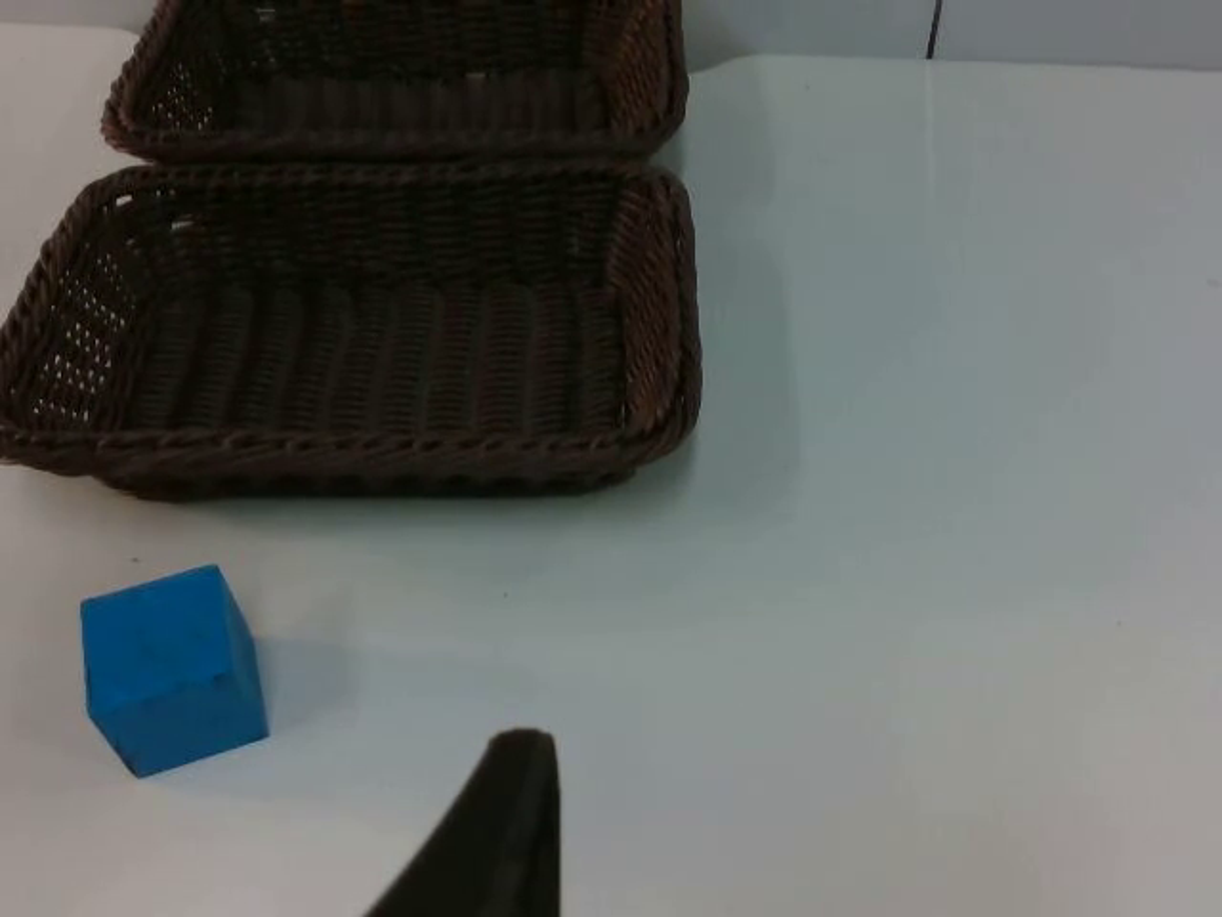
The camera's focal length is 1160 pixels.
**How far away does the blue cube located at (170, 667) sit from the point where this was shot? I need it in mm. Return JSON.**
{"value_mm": 405}

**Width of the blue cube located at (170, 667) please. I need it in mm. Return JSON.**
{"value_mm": 62}

